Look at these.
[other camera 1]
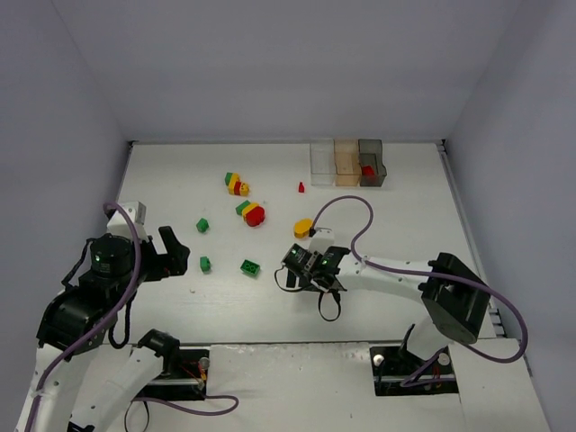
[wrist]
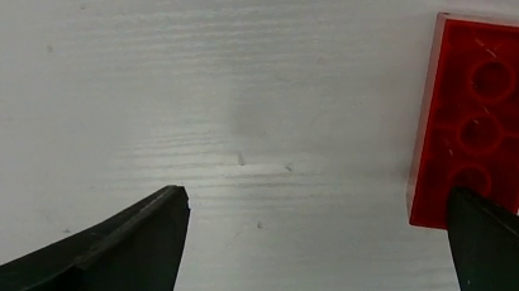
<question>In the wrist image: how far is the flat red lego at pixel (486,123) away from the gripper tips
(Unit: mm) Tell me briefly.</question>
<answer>Around 54 mm, I'd say.</answer>
